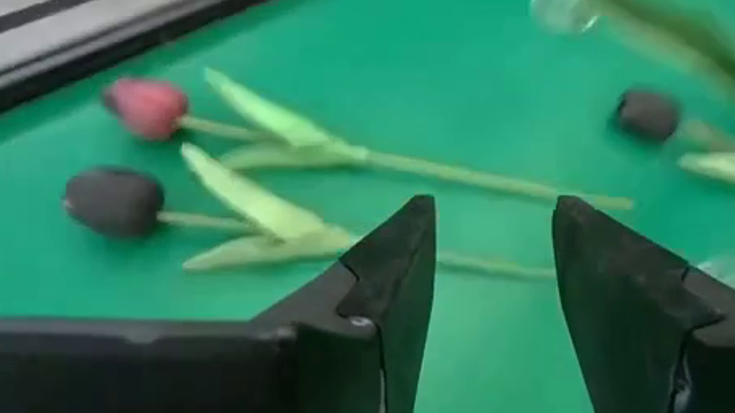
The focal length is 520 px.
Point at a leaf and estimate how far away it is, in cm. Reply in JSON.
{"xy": [282, 216], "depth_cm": 27.8}
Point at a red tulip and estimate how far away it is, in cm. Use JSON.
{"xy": [145, 102], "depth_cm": 29.8}
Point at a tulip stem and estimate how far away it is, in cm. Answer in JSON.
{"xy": [195, 125], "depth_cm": 32.5}
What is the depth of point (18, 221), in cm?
27.4
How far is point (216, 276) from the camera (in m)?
0.272
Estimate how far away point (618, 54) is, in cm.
45.0
